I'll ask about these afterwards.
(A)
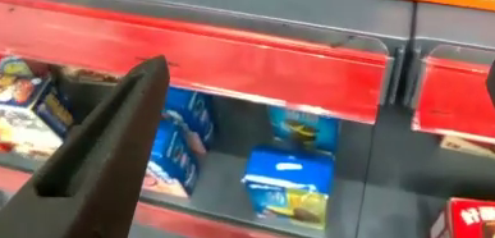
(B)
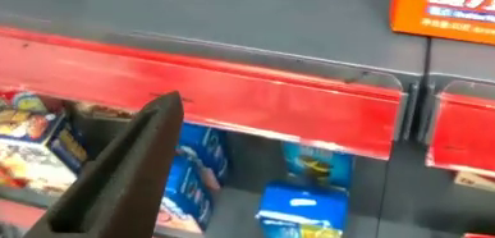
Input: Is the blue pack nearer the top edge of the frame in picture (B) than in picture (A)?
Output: no
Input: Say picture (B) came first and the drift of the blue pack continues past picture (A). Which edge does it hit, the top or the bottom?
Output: the top
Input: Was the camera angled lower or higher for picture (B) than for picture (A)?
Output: higher
